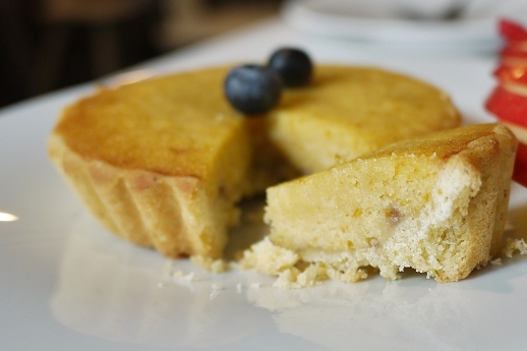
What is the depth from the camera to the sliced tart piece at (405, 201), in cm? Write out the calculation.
Edge pixels: (263, 218), (515, 155)
Physical span parallel to the image plane: about 5.5 cm
Span in pixels = sqrt((515 - 263)^2 + (218 - 155)^2) = 260 px
Focal length: about 530 px
Depth = focal length * physical span / span in pixels = 530 * 5.5 / 260 = 11.2 cm
